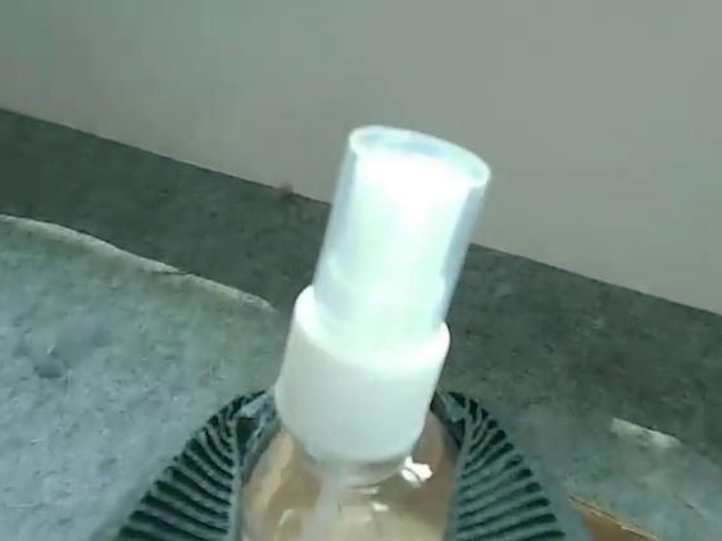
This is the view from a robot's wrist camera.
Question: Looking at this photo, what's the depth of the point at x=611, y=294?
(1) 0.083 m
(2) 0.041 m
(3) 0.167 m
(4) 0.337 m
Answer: (4)

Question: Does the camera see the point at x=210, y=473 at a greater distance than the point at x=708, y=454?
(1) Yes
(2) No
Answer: (2)

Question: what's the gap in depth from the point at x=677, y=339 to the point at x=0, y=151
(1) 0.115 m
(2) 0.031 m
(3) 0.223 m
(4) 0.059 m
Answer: (1)

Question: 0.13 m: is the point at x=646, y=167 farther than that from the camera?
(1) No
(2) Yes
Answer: (2)

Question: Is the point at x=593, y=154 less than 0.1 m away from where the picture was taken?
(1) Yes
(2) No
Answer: (2)

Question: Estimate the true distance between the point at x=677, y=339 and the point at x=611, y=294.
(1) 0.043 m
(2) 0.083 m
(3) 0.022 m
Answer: (1)

